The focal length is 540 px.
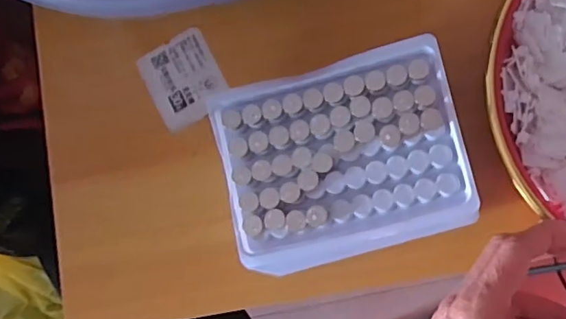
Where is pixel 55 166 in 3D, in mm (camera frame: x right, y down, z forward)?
(-151, 5, 398)

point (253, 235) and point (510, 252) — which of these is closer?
point (510, 252)

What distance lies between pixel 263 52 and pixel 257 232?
125 mm

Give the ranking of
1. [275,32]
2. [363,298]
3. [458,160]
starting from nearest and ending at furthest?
[458,160] < [275,32] < [363,298]

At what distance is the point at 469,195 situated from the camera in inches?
10.46

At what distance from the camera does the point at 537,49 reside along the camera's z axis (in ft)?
0.952

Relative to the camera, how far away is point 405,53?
28.2cm

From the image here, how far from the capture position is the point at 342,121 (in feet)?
0.942

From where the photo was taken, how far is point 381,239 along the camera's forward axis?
291 millimetres

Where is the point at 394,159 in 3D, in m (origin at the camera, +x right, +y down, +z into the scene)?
(0.060, 0.000, 0.281)

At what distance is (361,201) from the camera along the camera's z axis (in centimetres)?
28.2

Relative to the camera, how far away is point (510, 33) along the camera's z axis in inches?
11.70

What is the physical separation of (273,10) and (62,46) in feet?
0.571

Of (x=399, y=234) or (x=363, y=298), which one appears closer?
(x=399, y=234)

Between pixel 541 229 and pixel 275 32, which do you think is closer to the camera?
pixel 541 229

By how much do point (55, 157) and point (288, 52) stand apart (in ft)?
0.574

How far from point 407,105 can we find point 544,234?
0.096 m

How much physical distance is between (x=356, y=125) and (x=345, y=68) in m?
0.033

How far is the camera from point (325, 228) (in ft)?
0.948

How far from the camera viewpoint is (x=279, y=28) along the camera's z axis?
35.3cm

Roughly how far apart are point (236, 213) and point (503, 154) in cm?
15.0

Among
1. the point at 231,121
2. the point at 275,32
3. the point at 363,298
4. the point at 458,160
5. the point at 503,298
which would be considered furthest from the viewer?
the point at 363,298

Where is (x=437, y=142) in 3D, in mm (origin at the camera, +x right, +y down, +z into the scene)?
(82, -9, 278)
